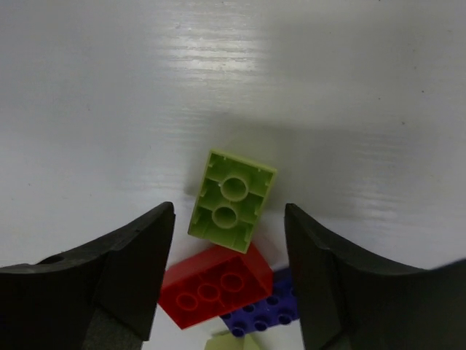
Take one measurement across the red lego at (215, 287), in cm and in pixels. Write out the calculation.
Physical size ≈ 3.7 cm
Opposite edges: (201, 251), (226, 314)
Size in pixels = √((226 − 201)² + (314 − 251)²) = 68 px
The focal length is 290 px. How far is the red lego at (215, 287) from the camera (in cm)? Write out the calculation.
Depth = focal length × physical size / size in pixels = 290 × 3.7 / 68 = 15.8 cm
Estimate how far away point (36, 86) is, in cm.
15.0
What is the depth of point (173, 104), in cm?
14.3
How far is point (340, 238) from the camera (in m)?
0.10
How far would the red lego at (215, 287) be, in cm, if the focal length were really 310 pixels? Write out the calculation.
Depth = focal length × physical size / size in pixels = 310 × 3.7 / 68 = 16.9 cm
